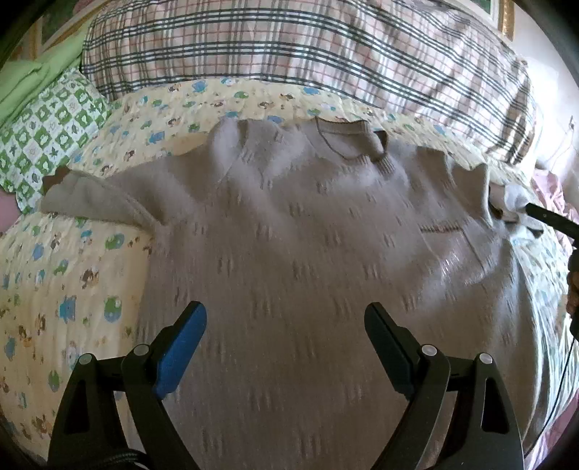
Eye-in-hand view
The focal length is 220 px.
Is the large plaid pillow at pixel (290, 51) less than 60 cm away from where the picture was taken? Return a boolean.
True

What's the z-distance of the small grey-beige knit sweater at pixel (308, 253) from the camera (centimeters)? Answer in a sentence.
The small grey-beige knit sweater at pixel (308, 253) sits about 21 cm away.

Need the closer of pixel (193, 313) and pixel (161, 410) to the camera. Answer in a sentence.
Pixel (161, 410) is closer.

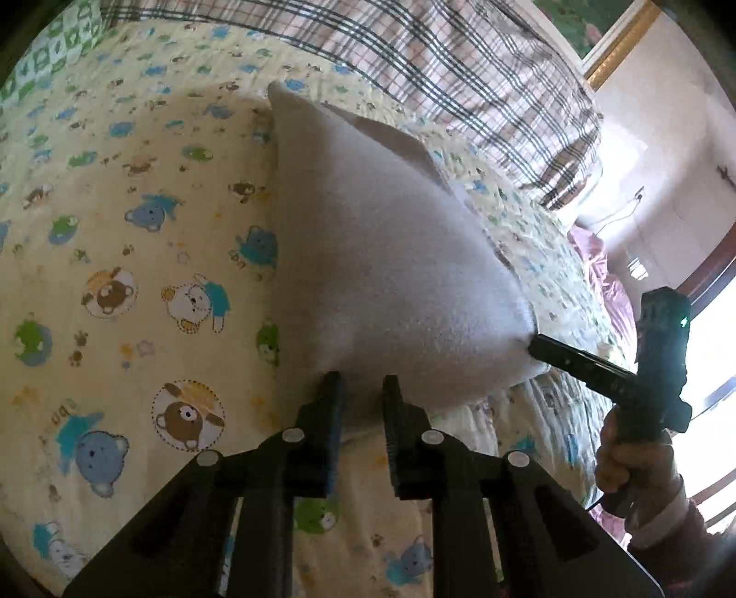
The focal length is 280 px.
Is pixel (562, 335) less than 20 cm away from where the picture was taken? Return a boolean.
False

What's the z-distance of the grey-beige fleece garment at pixel (381, 276) from the camera (centimeters)? Answer in a sentence.
The grey-beige fleece garment at pixel (381, 276) sits about 15 cm away.

Need the closer of pixel (336, 358) and pixel (490, 322) to the camera. Answer in a sentence.
Pixel (336, 358) is closer.

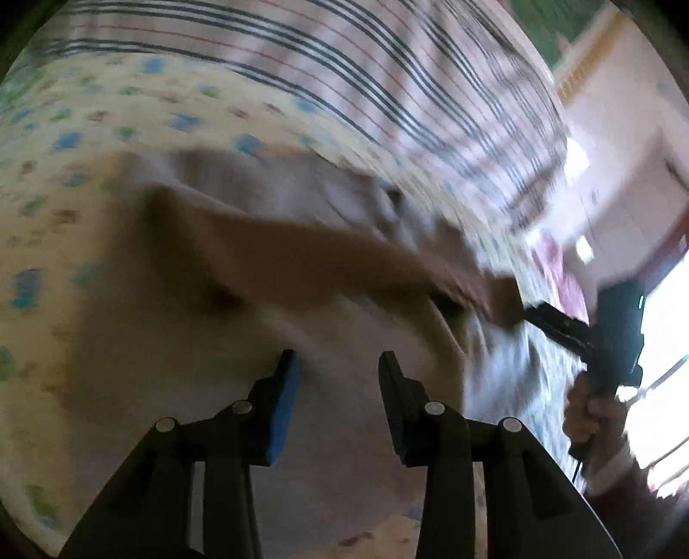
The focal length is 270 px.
Is pixel (244, 445) less than 4 cm away from where the picture was taken? Return a boolean.
False

What's the z-distance of pixel (489, 162) from the camera (centimeters)? Answer in a sentence.
Pixel (489, 162) sits about 48 cm away.

Need the closer of pixel (377, 118) and pixel (350, 180) to the camera. Answer in a sentence.
Pixel (350, 180) is closer.

